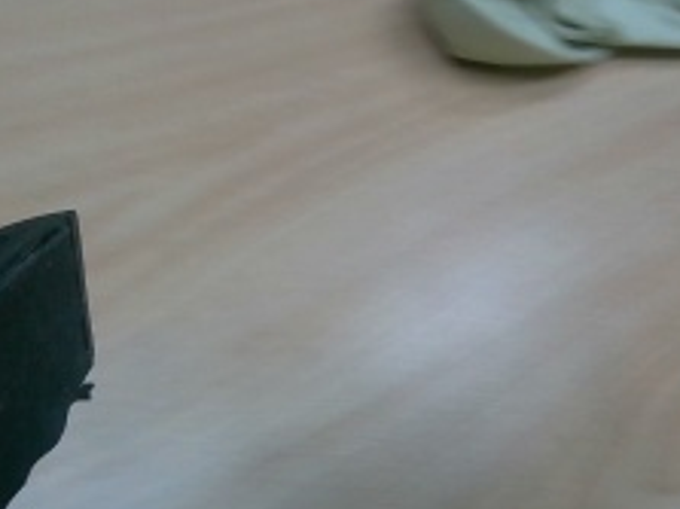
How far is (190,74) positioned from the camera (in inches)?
8.52

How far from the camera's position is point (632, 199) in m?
0.19

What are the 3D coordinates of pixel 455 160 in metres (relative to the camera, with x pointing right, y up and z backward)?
(0.035, 0.028, -0.196)

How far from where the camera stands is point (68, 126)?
0.643 ft

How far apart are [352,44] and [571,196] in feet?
0.32

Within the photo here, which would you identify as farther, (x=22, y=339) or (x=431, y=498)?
(x=431, y=498)

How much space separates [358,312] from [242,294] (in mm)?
28

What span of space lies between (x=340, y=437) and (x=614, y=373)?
0.07 m

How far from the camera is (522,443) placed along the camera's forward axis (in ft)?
0.46

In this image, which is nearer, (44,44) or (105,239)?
(105,239)

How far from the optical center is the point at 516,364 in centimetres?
15.2

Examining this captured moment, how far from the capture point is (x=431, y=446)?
138 mm

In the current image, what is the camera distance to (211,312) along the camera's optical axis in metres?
0.16

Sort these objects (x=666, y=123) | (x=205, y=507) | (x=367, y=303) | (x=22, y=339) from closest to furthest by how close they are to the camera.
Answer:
(x=22, y=339), (x=205, y=507), (x=367, y=303), (x=666, y=123)

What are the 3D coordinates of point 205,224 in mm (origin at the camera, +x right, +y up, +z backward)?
(-35, 8, -174)

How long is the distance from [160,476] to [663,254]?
13.7 centimetres

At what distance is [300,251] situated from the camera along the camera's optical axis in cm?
17.0

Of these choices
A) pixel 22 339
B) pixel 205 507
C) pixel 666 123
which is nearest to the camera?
pixel 22 339

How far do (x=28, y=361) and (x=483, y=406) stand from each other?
98 millimetres

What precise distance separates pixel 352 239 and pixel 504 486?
0.07 metres

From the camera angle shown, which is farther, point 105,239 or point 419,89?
point 419,89

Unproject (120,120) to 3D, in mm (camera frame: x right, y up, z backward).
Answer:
(-67, 41, -200)

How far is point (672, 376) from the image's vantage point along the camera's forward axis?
0.15 metres
